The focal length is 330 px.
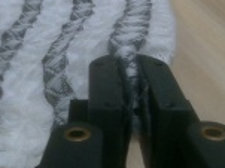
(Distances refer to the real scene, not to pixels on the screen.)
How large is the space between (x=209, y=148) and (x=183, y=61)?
5.09 inches

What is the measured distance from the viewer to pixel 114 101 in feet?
0.27

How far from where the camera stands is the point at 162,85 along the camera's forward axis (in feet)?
0.28

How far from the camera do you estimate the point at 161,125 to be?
0.08 meters

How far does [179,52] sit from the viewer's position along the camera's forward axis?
0.20 meters

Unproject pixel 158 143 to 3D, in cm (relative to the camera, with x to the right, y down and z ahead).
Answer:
(1.1, 1.4, 7.8)

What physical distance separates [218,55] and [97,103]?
0.443 ft

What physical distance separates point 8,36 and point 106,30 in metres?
0.06

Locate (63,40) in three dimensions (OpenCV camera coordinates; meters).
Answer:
(-0.028, -0.025, 0.181)

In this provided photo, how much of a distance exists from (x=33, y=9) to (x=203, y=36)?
0.11 m

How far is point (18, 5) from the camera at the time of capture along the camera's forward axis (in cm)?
19.9

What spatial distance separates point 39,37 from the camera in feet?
0.60

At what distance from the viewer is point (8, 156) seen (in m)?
0.10

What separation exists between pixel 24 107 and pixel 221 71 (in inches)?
4.42

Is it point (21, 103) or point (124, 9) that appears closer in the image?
point (21, 103)

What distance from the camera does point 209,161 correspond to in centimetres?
6.3

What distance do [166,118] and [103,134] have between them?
0.59 inches

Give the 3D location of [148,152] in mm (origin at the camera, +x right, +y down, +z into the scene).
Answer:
(9, 17, 83)

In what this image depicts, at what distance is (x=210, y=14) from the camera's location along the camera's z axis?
0.691 feet
